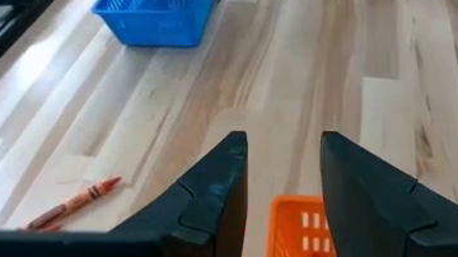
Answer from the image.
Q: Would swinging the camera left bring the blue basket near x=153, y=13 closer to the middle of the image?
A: yes
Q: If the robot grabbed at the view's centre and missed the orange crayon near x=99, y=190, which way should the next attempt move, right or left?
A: left
